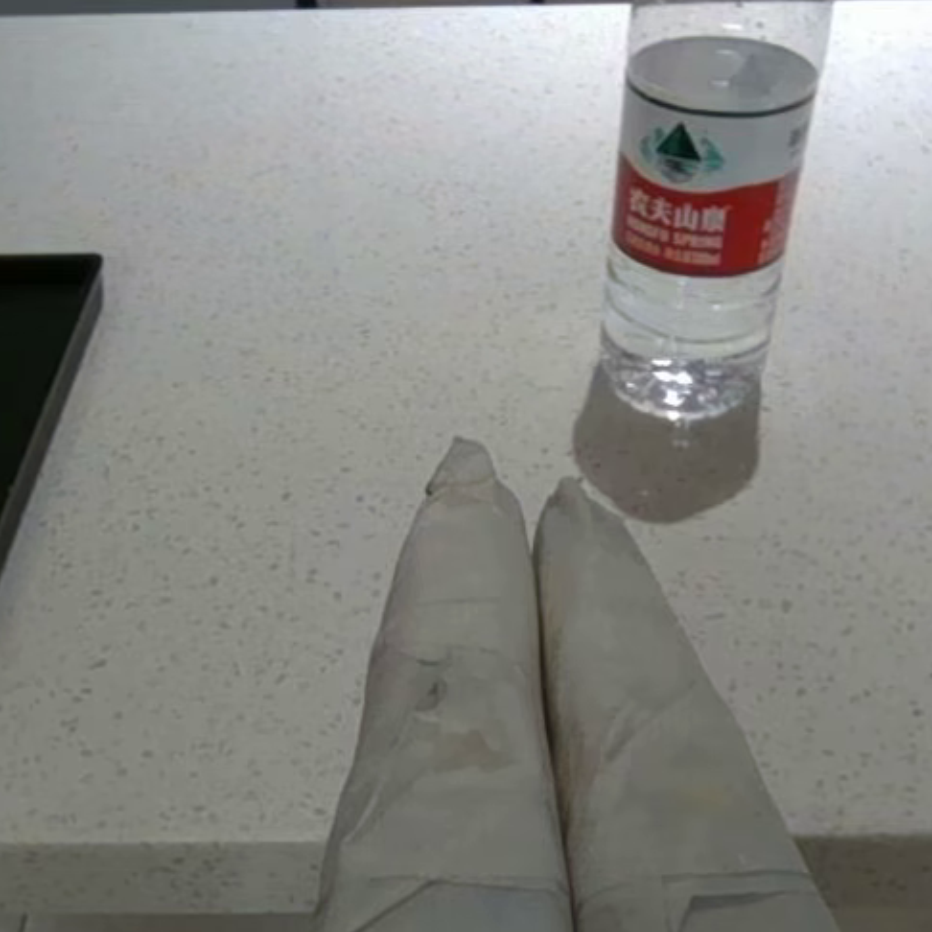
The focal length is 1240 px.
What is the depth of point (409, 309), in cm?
51.2
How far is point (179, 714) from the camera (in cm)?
36.7
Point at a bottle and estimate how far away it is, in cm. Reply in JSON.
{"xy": [710, 330], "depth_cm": 42.9}
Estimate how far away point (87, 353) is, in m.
0.494
